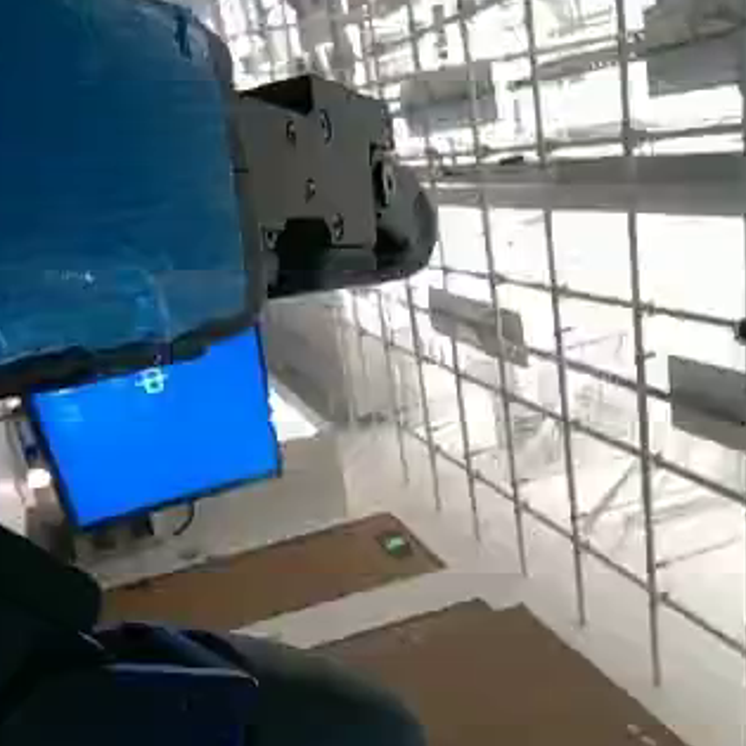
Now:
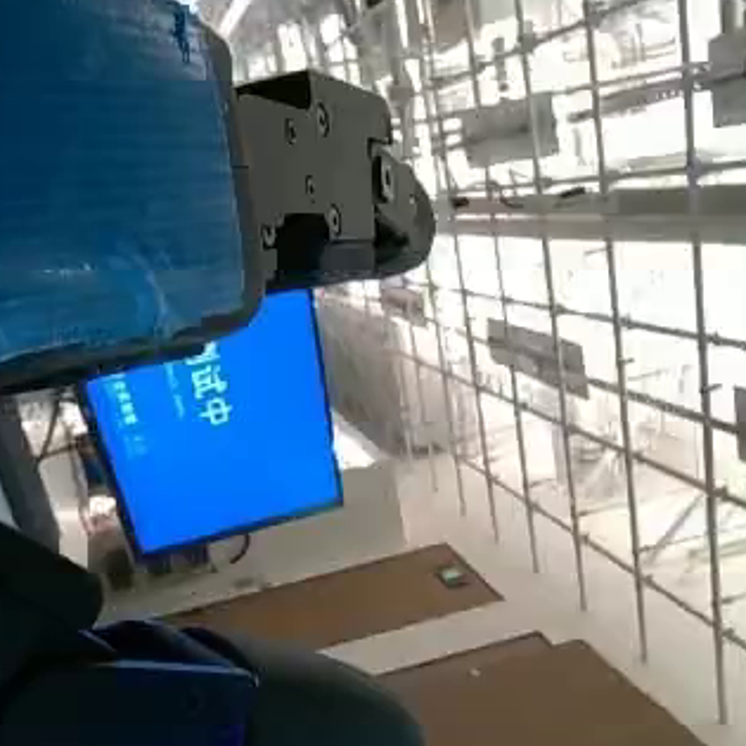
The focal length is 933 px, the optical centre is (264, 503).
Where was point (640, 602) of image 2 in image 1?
[579, 567]
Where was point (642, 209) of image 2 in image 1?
[580, 178]
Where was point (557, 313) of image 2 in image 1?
[497, 282]
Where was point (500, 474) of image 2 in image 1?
[442, 443]
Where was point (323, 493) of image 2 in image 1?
[264, 464]
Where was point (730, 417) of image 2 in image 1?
[664, 385]
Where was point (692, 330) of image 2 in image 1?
[628, 299]
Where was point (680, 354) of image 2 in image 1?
[616, 322]
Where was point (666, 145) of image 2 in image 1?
[603, 115]
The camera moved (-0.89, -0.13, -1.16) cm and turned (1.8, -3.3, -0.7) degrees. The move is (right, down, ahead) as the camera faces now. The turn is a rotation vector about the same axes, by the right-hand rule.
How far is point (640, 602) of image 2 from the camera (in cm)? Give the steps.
In image 1: (579, 567)
Lens distortion: small
Without the rotation = (579, 567) rotated by (-1.8, 3.3, 0.7) degrees = (640, 603)
Disparity in y = 603 − 602 = 1 px, too small to triangulate
Depth by eye ≈ 373.7 cm
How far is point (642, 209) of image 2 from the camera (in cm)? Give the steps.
In image 1: (580, 178)
Lens distortion: small
Without the rotation = (580, 178) rotated by (-1.8, 3.3, 0.7) degrees = (641, 208)
Disparity in x = 641 − 642 = -1 px, too small to triangulate
Depth by eye ≈ 340.9 cm
